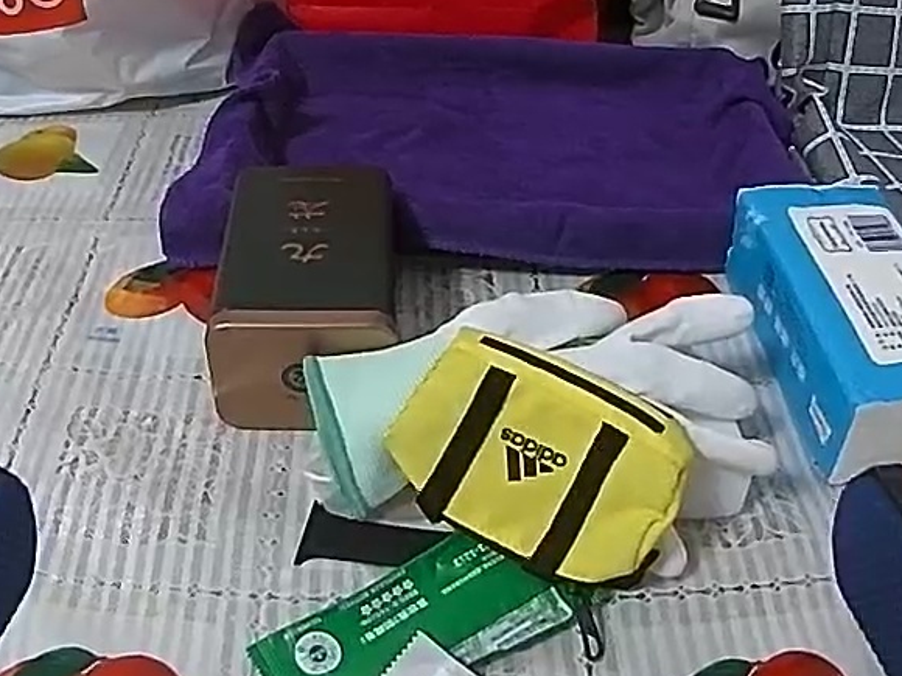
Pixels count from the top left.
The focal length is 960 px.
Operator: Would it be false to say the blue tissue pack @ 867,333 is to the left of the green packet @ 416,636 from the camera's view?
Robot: yes
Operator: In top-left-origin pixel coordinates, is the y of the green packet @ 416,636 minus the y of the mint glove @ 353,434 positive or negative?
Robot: positive
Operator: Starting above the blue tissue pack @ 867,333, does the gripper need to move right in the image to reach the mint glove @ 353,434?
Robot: no
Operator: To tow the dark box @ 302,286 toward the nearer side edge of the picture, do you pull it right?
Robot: no
